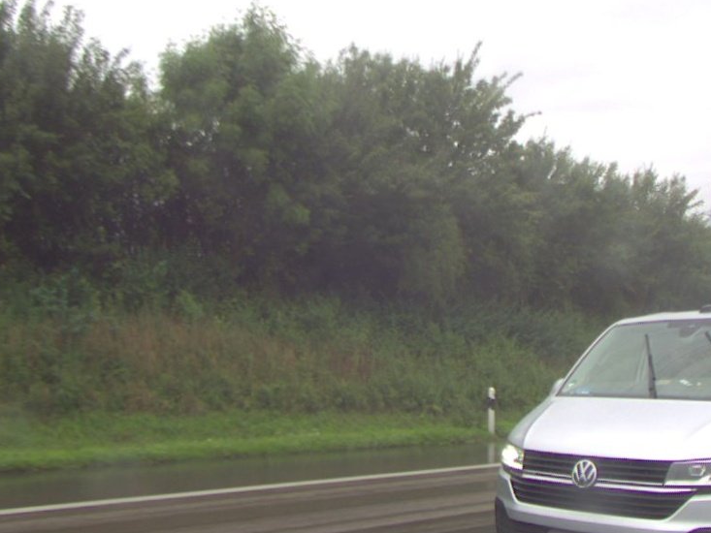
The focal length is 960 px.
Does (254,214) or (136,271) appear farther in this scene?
(254,214)

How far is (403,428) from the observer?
72.7 feet

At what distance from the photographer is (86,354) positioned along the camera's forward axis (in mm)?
18538

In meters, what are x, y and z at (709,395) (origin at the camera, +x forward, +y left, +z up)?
(6.33, -2.29, -0.81)

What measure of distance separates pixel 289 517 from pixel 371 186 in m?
17.0

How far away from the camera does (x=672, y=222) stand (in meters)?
37.5

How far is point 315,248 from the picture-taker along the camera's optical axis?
2829 centimetres

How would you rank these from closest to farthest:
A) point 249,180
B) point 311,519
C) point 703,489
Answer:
1. point 703,489
2. point 311,519
3. point 249,180

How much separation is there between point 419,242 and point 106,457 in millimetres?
14563

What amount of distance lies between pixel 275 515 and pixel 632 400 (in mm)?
4076

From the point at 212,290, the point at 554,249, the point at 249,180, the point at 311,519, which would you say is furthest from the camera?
the point at 554,249

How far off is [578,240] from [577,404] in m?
29.0

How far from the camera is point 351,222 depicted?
89.8ft

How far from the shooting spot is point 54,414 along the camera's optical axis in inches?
675

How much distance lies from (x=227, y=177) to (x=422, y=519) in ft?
61.9

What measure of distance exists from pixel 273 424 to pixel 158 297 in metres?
4.79

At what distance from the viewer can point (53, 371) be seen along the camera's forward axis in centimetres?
1774

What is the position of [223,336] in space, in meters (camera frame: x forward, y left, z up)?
(21.67, 3.00, -1.54)

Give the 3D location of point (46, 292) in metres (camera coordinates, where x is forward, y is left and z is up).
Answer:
(19.93, 6.50, -0.52)

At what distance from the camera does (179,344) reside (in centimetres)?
2063

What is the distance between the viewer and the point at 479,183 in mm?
31650

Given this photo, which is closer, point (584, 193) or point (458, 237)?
point (458, 237)

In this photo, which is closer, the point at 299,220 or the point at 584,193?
the point at 299,220
